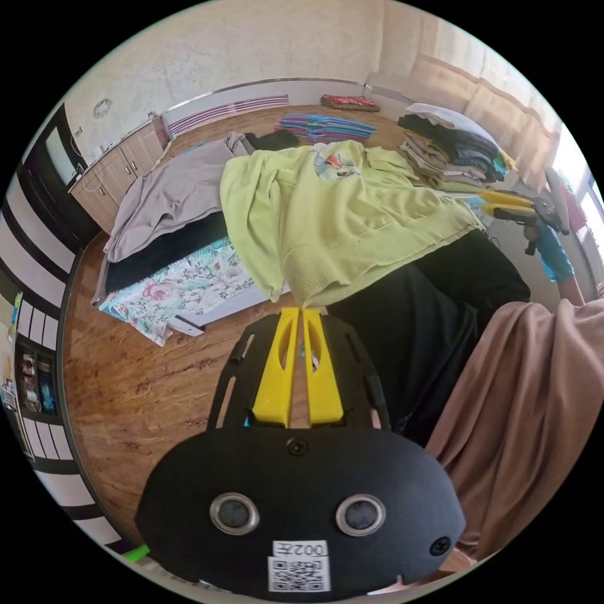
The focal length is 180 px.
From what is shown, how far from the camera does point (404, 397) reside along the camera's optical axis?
13.9 cm

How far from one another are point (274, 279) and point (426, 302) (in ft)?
1.320

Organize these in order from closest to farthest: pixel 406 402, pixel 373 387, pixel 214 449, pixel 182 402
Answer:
pixel 214 449 → pixel 373 387 → pixel 406 402 → pixel 182 402

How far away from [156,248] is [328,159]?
0.504 m

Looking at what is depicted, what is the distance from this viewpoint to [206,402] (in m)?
0.677

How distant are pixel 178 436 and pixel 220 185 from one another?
105.8 centimetres

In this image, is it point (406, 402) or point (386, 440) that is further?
point (406, 402)

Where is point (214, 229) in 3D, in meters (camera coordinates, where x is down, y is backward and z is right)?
(-0.169, -0.343, -0.199)

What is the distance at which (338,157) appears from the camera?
41.8 cm

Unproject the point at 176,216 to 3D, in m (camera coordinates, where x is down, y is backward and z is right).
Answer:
(-0.210, -0.320, -0.301)

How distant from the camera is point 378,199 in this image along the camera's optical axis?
325mm

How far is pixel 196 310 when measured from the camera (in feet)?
1.762

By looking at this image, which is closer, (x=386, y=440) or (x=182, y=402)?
(x=386, y=440)

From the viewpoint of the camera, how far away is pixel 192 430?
0.621 meters

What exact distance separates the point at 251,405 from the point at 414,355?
6.22 inches

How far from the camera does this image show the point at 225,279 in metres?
0.484

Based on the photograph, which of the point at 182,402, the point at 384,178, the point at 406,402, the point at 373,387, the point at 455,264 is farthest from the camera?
the point at 182,402

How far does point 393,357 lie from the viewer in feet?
0.526

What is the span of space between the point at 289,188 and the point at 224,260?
9.18 inches

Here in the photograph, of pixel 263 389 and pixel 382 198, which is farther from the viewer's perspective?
pixel 382 198

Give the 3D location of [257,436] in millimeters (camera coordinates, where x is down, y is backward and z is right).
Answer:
(42, -47, -15)

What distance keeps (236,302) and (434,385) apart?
0.674 metres

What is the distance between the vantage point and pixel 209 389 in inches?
27.64
